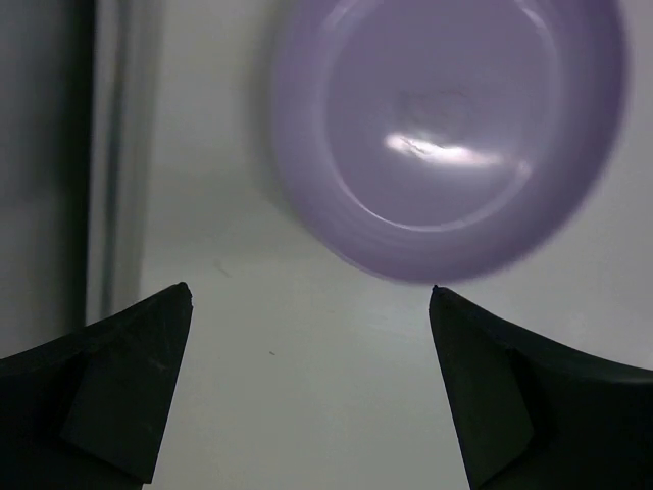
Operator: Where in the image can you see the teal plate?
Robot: Not in this picture
Operator: Is a lavender plate in the frame? Write 1 for yes and 0 for no.
Robot: 1
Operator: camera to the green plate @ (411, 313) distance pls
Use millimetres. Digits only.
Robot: No green plate in this image
Operator: Of the countertop @ (306, 408) and the spot at pixel (116, 160), which lies nearer to the camera?
Robot: spot at pixel (116, 160)
Operator: The spot at pixel (529, 344) is how far from the camera (millimetres)? Digits only.
Robot: 88
